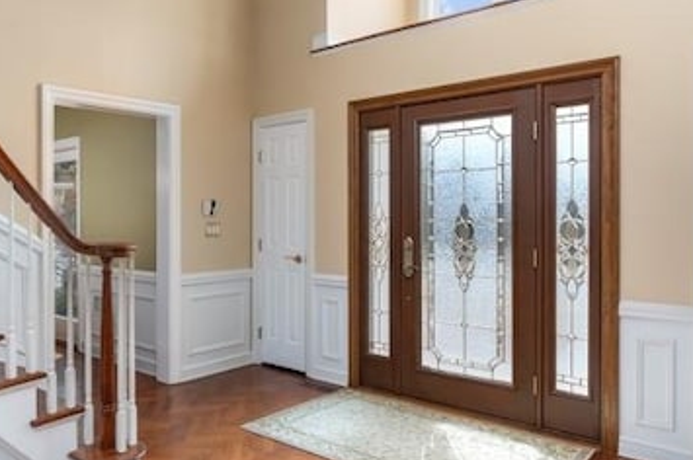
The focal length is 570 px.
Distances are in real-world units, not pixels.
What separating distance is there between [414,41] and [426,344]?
6.85ft

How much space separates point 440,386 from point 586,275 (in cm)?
121

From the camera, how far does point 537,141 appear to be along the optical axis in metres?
3.59

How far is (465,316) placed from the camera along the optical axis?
12.8 feet

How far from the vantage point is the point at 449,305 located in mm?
3977

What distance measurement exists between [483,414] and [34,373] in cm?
273

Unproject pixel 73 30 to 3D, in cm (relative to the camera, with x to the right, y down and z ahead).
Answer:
(-181, -132, 356)

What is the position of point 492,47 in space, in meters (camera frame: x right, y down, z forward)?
(0.89, -1.14, 3.69)

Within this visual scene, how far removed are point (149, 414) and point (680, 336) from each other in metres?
3.08

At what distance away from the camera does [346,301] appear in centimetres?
436

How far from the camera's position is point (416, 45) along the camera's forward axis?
157 inches

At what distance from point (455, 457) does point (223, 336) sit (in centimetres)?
219

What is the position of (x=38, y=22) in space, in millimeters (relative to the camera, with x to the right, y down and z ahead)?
(-1948, -1311, 3367)

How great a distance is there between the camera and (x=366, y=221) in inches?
170

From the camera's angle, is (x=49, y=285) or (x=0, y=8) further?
(x=0, y=8)

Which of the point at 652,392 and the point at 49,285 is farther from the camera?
the point at 652,392

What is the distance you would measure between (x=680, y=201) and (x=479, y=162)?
3.66 ft

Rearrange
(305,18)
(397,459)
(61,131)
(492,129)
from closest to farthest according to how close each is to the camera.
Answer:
(397,459)
(492,129)
(305,18)
(61,131)

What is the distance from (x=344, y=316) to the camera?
4371 millimetres

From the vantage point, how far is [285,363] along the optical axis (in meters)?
4.72

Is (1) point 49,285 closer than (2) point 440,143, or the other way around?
(1) point 49,285

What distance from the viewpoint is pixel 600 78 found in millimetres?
3378

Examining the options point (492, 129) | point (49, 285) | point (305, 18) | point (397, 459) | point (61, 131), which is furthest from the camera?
point (61, 131)
